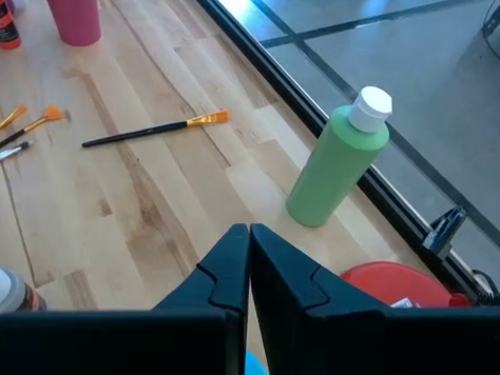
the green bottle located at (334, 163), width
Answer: about 48 millimeters
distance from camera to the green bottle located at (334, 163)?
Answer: about 291 millimeters
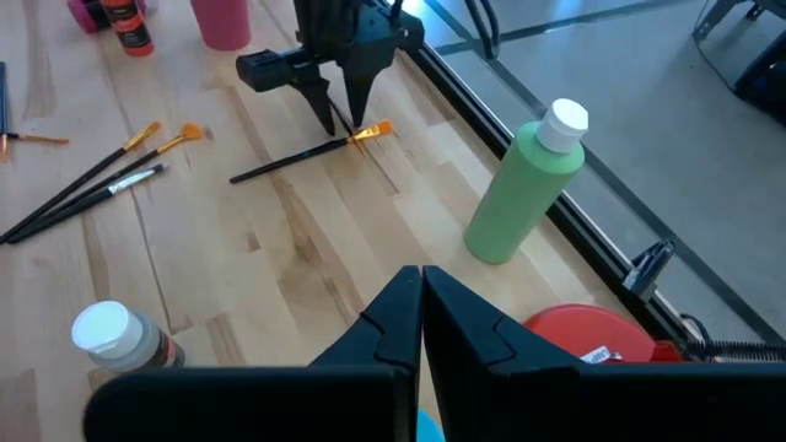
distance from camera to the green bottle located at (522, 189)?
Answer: about 289 millimeters
